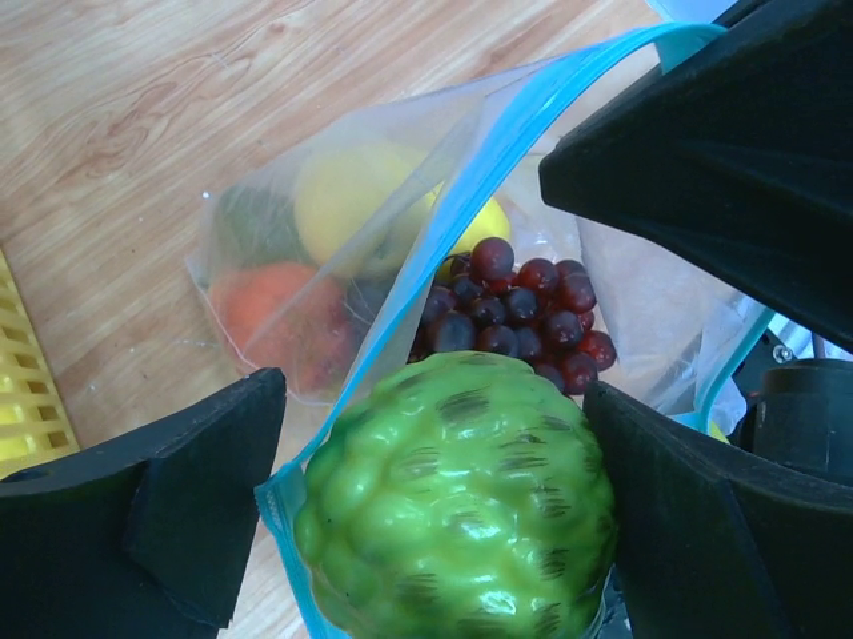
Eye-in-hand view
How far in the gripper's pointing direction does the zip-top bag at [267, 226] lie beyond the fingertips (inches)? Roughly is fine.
7 in
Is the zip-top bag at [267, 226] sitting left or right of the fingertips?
left
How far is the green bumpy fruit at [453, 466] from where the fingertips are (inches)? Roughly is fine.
2 in
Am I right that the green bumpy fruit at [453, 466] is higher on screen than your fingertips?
no
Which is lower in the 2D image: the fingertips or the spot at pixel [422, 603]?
the spot at pixel [422, 603]
